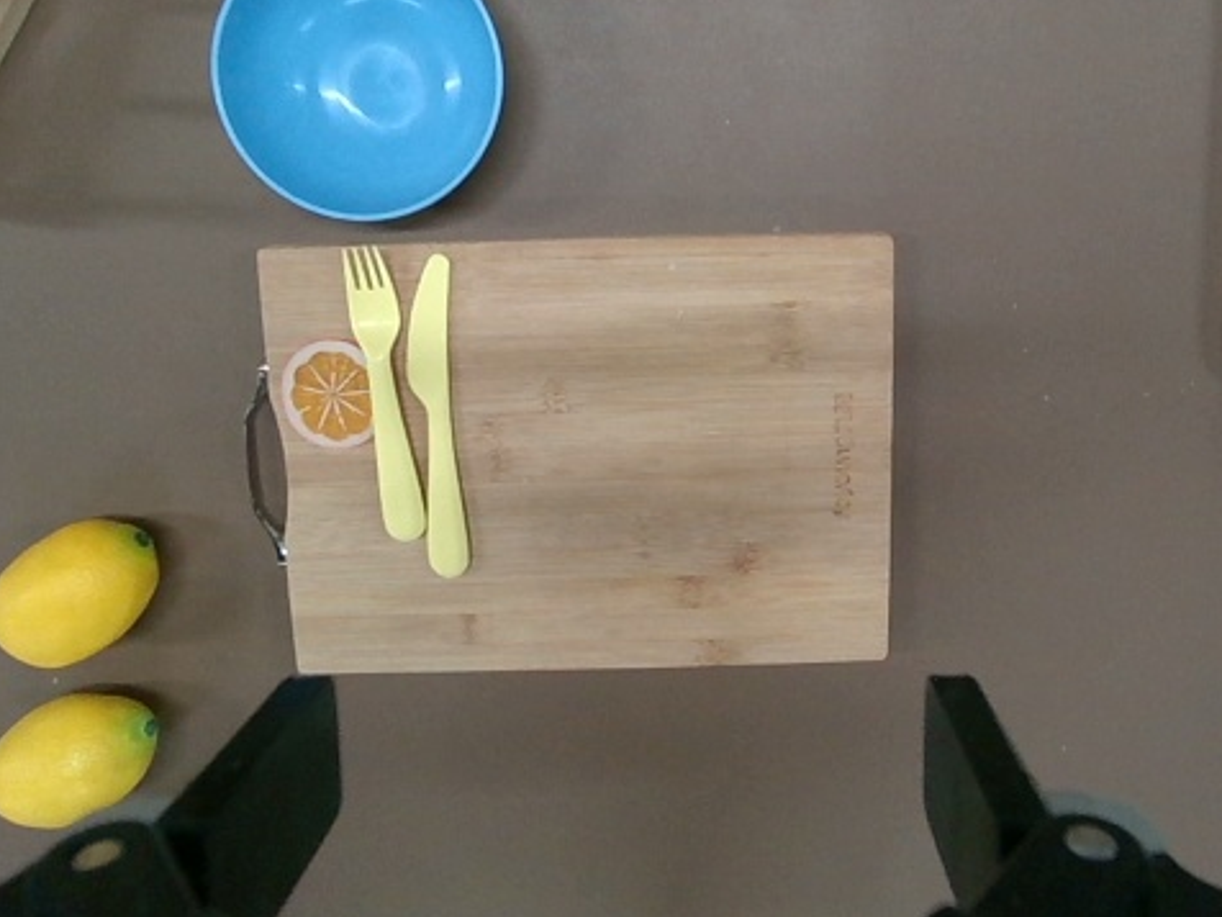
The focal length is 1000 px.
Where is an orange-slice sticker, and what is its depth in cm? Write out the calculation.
Pixel: (324, 376)
Endpoints: (319, 343), (331, 448)
Size in pixels = sqrt((331 - 319)^2 + (448 - 343)^2) = 106 px
Actual size: about 5.6 cm
Depth = focal length * actual size / size in pixels = 1000 * 5.6 / 106 = 52.8 cm
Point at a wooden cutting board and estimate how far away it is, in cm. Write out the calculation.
Pixel: (673, 401)
Endpoints: (286, 459), (890, 448)
Size in pixels = sqrt((890 - 286)^2 + (459 - 448)^2) = 604 px
Actual size: about 32.5 cm
Depth = focal length * actual size / size in pixels = 1000 * 32.5 / 604 = 53.8 cm
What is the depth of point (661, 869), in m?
0.59
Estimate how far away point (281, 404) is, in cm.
52.8
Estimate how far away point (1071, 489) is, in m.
0.55
